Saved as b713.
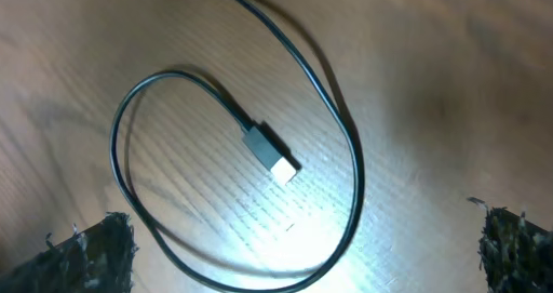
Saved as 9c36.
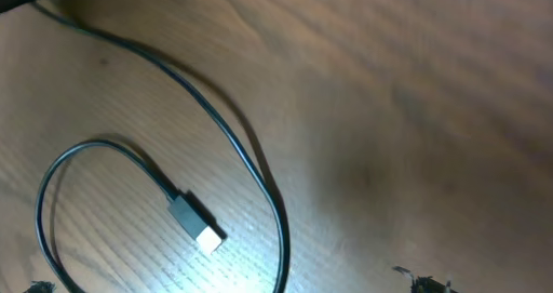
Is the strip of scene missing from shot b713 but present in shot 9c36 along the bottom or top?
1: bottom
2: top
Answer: 2
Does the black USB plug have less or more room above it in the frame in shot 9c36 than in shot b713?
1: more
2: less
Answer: 1
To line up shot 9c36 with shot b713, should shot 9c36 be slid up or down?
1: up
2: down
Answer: 1
